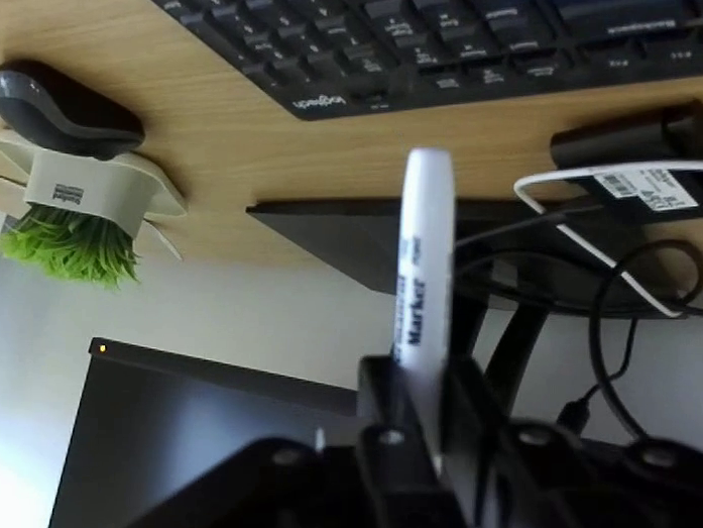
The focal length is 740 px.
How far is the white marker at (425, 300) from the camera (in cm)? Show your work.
Real size: about 1.1 cm
Endpoints: (396, 299), (450, 302)
Size in pixels = sqrt((450 - 396)^2 + (302 - 299)^2) = 54 px
Depth = focal length * real size / size in pixels = 740 * 1.1 / 54 = 15.1 cm
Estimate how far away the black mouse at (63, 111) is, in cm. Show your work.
Real size: about 4.7 cm
Endpoints: (44, 148), (79, 84)
Size in pixels = sqrt((79 - 44)^2 + (148 - 84)^2) = 73 px
Depth = focal length * real size / size in pixels = 740 * 4.7 / 73 = 47.6 cm
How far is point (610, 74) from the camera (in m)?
0.275
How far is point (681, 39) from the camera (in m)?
0.242
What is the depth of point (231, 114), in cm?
44.5
